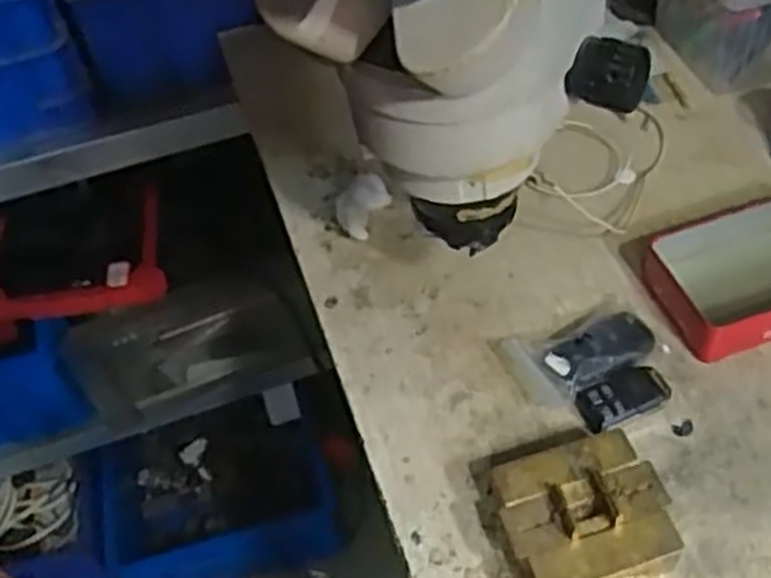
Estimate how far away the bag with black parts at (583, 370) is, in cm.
53.8
